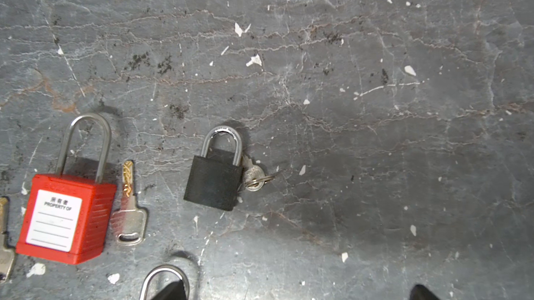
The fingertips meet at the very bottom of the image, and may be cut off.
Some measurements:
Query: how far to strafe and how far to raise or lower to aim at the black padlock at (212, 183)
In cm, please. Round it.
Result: left: 5, up: 0
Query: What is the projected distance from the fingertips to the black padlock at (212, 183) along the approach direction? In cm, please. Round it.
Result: 7
